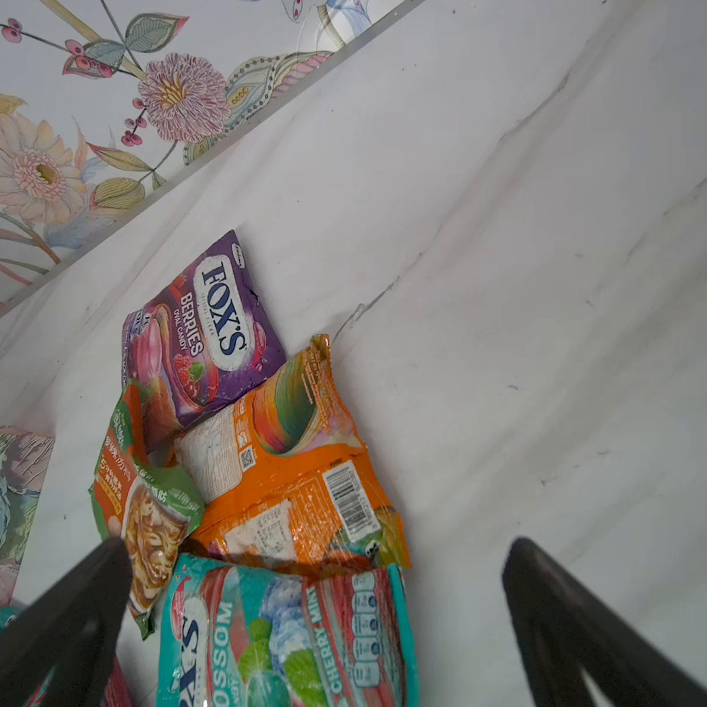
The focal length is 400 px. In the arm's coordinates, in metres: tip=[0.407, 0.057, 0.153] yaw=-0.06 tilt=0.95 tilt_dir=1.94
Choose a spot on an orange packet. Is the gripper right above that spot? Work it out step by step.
Orange packet: at (288, 489)
Going straight down, the gripper lands at: (444, 524)
Error right in the picture: about -0.077 m
Error up in the picture: about 0.016 m
Picture right, in the arm's axes = (cos(yaw), sin(yaw)) = (cos(-0.06), sin(-0.06)) = (0.998, -0.060)
Picture up, in the arm's axes = (-sin(yaw), cos(yaw)) = (0.060, 0.998)
Move = error right * picture right + error up * picture up = -0.077 * (0.998, -0.060) + 0.016 * (0.060, 0.998) = (-0.076, 0.021) m
Target = tip + move = (0.407, 0.057) + (-0.076, 0.021) = (0.331, 0.078) m
Length of the move = sqrt((-0.076)^2 + 0.021^2) = 0.079 m
Lined up (within 0.02 m)? 0.079 >= 0.02, so no
